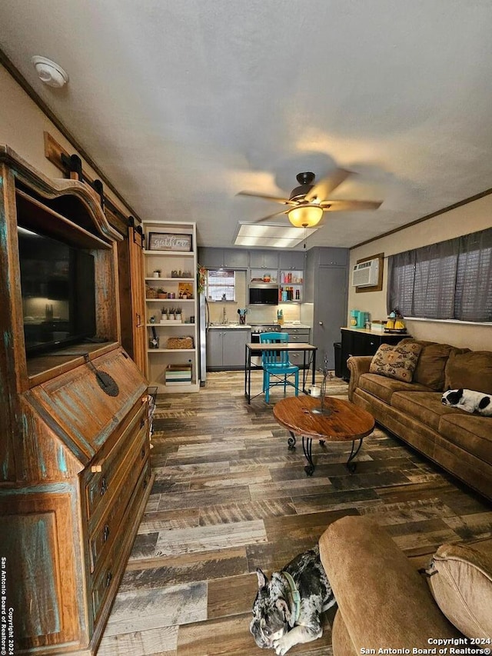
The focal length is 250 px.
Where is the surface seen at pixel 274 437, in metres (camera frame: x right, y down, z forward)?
(0.30, 1.14, 2.60)

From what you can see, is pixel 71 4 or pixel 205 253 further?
pixel 205 253

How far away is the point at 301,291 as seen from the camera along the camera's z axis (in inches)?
224

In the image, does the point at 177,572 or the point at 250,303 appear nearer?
the point at 177,572

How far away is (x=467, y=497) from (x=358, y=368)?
5.29ft

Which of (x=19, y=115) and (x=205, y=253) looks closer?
(x=19, y=115)

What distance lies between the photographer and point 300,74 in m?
1.27

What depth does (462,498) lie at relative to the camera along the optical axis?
182 centimetres

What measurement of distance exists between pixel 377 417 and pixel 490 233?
2.27m

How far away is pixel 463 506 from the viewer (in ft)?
5.71

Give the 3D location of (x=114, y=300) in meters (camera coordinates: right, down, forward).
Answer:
(-0.85, -0.18, 1.62)

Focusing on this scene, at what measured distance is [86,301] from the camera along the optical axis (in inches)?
60.1

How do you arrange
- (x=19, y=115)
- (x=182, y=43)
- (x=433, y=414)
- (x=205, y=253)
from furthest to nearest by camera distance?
1. (x=205, y=253)
2. (x=433, y=414)
3. (x=19, y=115)
4. (x=182, y=43)

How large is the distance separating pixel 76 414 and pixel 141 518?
1.08m

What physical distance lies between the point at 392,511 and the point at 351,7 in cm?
266

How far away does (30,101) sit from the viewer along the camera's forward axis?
141 cm

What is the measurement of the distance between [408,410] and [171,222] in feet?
12.4

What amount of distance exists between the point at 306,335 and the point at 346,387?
148 cm

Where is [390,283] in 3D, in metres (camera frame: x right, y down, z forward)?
(2.33, -0.72, 4.03)

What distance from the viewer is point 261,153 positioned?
6.35 ft

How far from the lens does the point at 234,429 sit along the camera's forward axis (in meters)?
2.76

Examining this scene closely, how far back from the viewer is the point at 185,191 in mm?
2650

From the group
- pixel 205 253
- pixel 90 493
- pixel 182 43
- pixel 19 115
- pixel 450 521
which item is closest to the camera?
pixel 90 493
